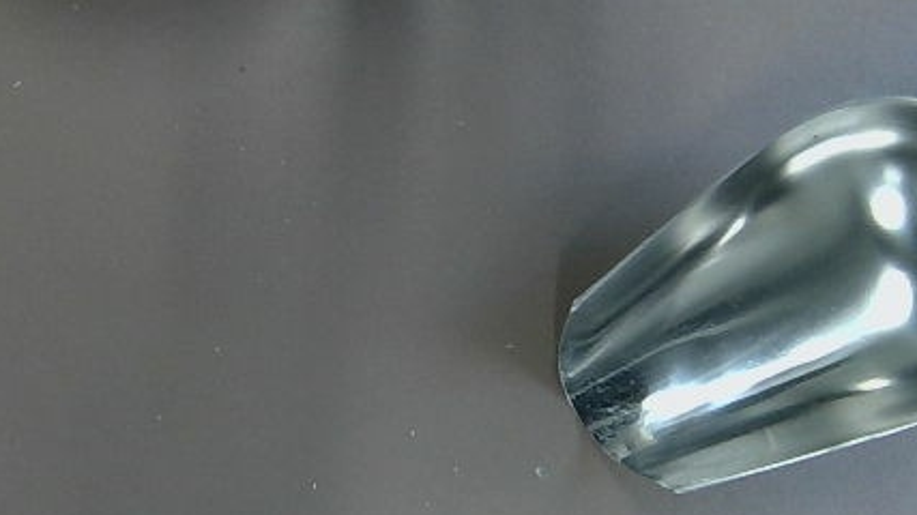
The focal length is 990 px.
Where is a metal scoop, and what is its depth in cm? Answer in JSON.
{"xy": [855, 284], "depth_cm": 30.9}
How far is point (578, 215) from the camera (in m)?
0.335
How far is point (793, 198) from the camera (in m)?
0.306
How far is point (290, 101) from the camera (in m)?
0.340
